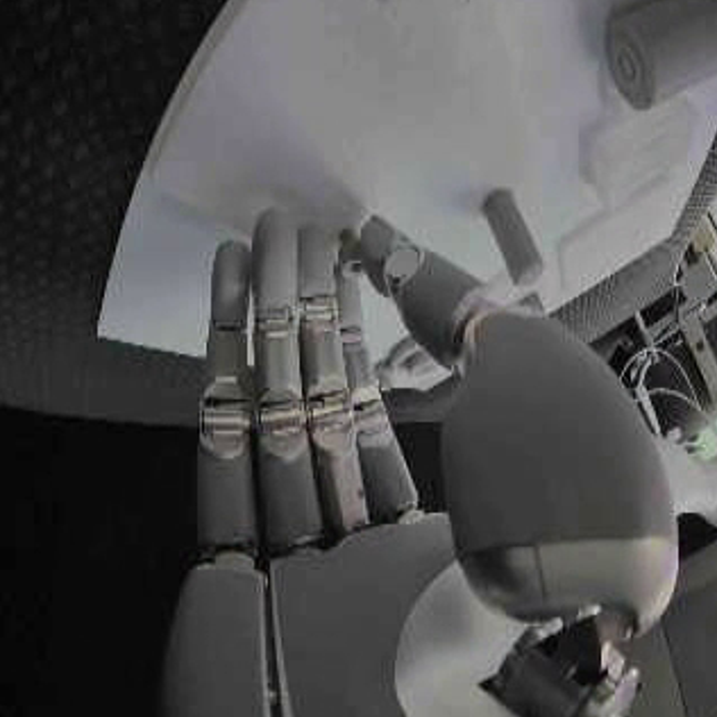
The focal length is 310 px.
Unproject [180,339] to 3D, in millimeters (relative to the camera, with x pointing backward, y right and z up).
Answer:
(-179, -114, 9)

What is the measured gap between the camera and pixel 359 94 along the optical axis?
0.273 ft

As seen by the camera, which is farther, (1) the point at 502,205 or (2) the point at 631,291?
(2) the point at 631,291

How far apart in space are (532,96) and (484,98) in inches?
0.93

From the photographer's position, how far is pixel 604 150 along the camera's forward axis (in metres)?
0.117

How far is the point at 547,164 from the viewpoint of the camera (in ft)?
0.407

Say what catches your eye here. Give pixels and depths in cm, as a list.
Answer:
- board (341, 96): 8.3 cm
- peg (504, 232): 11.9 cm

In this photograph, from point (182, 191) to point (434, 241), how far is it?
4.79 inches

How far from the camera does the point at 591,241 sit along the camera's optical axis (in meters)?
0.194

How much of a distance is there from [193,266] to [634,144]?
0.249 m

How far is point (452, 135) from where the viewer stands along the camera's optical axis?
0.103m

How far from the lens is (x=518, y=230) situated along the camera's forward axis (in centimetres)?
11.5

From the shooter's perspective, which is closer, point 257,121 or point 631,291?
point 257,121

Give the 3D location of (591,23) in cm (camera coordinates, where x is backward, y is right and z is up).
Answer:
(-6.3, 8.2, 10.4)

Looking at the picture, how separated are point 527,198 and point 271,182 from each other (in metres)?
0.136

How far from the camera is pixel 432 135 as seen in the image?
102mm

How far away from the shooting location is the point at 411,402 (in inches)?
19.38

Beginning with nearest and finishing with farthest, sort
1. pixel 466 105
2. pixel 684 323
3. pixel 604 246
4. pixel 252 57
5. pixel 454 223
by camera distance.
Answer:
pixel 252 57 → pixel 466 105 → pixel 454 223 → pixel 604 246 → pixel 684 323
